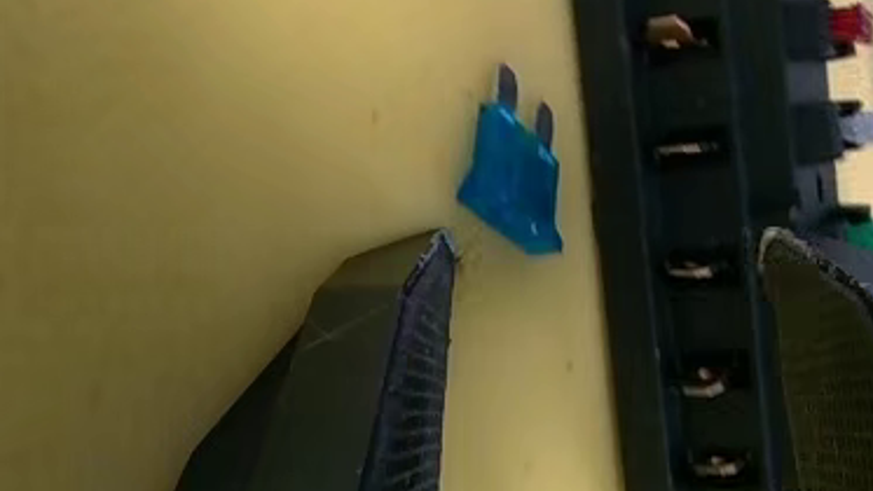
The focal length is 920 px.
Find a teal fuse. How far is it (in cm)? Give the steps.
Location: (509, 176)
Edge pixels: (501, 64), (511, 241)
Size in the image = √((511 - 501)² + (241 - 64)²) = 177 px
True size ≈ 2.3 cm
Depth = focal length · true size / size in the image = 920 · 2.3 / 177 = 12.0 cm
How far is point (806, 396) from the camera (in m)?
0.085
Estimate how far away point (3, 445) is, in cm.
6.1
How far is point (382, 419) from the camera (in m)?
0.065
